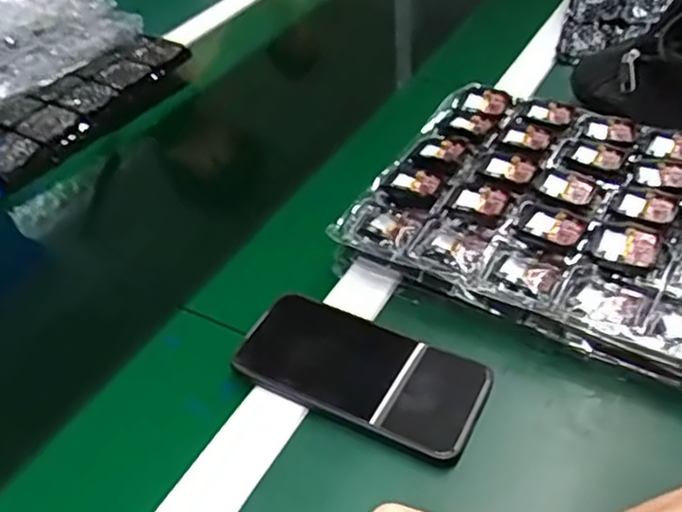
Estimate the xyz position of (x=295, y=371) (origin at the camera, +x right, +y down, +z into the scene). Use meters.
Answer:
(-0.030, 0.075, 0.441)

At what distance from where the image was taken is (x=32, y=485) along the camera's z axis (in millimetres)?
445

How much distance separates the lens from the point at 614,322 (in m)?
0.43

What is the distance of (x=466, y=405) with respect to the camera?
1.347 feet

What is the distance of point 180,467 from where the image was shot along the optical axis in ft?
1.52

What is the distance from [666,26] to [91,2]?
1.985 feet

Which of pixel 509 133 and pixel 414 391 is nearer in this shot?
pixel 414 391

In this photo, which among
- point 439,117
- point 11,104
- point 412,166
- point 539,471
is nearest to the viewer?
point 539,471

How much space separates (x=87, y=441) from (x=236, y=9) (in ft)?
3.99

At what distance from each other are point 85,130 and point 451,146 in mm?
386

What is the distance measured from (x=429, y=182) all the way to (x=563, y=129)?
140mm

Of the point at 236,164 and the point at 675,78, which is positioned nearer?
the point at 675,78

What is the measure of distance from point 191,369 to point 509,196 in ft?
0.88

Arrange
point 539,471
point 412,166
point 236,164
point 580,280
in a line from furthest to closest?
point 236,164 → point 412,166 → point 580,280 → point 539,471

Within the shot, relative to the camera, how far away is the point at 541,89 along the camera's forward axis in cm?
73.5

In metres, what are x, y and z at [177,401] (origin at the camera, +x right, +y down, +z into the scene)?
(-0.114, 0.102, 0.472)

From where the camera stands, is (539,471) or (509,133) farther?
(509,133)

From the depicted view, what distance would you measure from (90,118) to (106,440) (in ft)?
1.27

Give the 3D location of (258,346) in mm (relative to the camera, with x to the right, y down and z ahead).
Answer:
(-56, 61, 454)

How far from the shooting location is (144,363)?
1.579 ft

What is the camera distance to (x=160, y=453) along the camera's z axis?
18.25 inches

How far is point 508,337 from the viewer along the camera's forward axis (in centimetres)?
46.6

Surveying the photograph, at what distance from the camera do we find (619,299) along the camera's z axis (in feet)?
1.45
